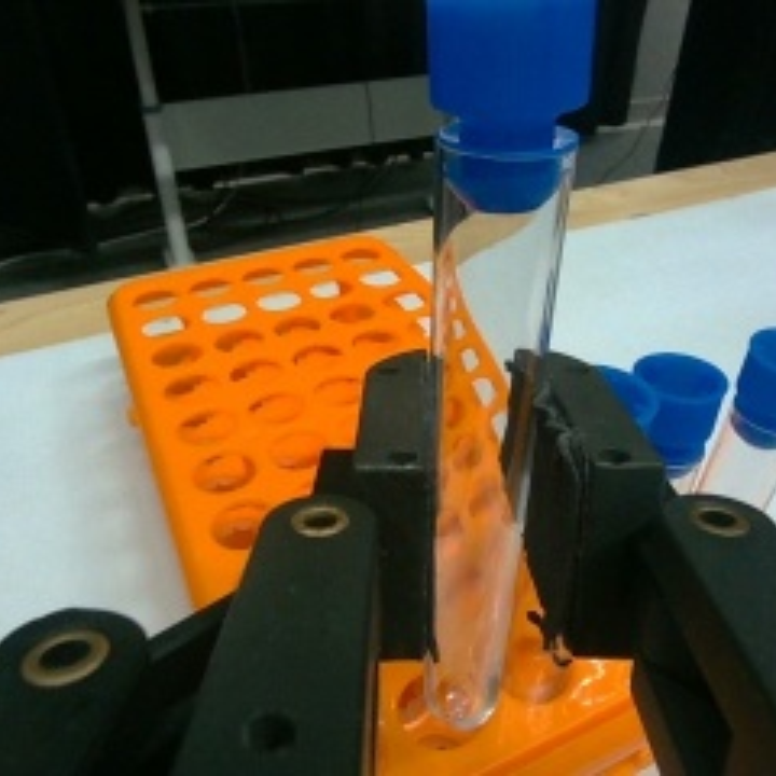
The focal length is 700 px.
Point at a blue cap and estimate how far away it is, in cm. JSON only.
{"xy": [683, 379], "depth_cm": 12.4}
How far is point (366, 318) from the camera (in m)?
0.281
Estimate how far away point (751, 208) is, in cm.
48.8
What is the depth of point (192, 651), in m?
0.069
